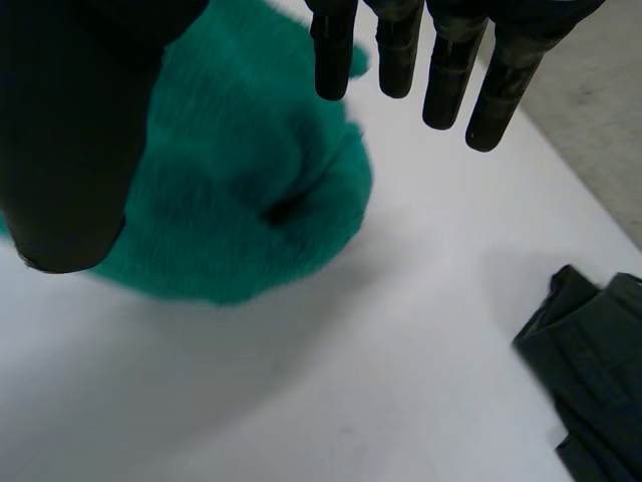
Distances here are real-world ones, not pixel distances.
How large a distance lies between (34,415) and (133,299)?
0.171 feet

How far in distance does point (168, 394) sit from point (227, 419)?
0.027m

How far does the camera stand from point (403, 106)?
39.4 centimetres

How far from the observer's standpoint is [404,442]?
0.199 m

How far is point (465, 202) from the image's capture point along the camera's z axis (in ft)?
1.170

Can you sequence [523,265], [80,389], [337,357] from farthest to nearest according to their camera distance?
[523,265] → [337,357] → [80,389]

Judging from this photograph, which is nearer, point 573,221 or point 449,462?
point 449,462

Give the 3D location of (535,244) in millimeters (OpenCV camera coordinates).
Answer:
(213, 7, 385)

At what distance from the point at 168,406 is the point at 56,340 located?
0.049 m

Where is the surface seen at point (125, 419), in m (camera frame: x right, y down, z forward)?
(-0.072, 0.068, 0.147)

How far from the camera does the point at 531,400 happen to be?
26.2cm

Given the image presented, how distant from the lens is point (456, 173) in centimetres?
37.7

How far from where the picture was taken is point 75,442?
13.7 centimetres

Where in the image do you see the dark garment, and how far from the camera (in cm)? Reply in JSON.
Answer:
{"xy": [598, 373], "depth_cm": 24.0}

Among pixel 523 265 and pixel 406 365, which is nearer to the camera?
pixel 406 365

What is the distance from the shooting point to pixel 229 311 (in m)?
0.188

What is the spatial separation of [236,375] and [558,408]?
0.228 metres

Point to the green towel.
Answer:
(231, 191)

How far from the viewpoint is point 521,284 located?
1.086ft
